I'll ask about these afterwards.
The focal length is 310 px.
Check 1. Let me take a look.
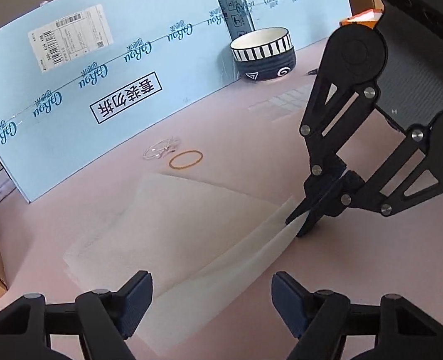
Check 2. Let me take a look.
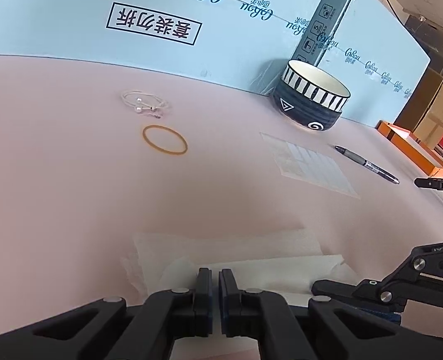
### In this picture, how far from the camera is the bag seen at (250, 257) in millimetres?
The distance between the lens and the bag seen at (250, 257) is 198 millimeters.

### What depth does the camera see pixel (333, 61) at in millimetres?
The camera sees pixel (333, 61) at a depth of 549 millimeters.

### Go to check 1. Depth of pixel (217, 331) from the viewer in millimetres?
The camera is separated from pixel (217, 331) by 174 millimeters.

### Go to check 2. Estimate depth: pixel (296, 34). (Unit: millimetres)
The z-distance from the camera to pixel (296, 34) is 467 millimeters.

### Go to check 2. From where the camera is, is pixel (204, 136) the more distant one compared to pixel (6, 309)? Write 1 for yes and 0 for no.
1

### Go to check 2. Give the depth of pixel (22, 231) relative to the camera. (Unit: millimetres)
The distance from the camera to pixel (22, 231) is 142 millimeters.

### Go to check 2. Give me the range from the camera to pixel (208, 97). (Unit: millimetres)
The camera is separated from pixel (208, 97) by 409 millimeters.

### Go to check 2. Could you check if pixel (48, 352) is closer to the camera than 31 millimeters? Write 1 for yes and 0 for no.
0

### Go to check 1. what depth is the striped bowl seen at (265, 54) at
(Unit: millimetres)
The striped bowl seen at (265, 54) sits 498 millimeters from the camera.

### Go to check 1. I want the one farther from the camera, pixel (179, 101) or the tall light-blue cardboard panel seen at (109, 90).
Of pixel (179, 101) and the tall light-blue cardboard panel seen at (109, 90), the one with the larger depth is pixel (179, 101).

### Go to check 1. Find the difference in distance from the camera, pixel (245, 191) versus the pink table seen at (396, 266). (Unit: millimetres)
Behind the pink table seen at (396, 266), at a greater camera distance, sits pixel (245, 191), by 117 millimeters.

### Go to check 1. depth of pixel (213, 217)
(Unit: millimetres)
Pixel (213, 217) is at a depth of 269 millimeters.

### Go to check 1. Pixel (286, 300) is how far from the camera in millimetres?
Pixel (286, 300) sits 110 millimeters from the camera.

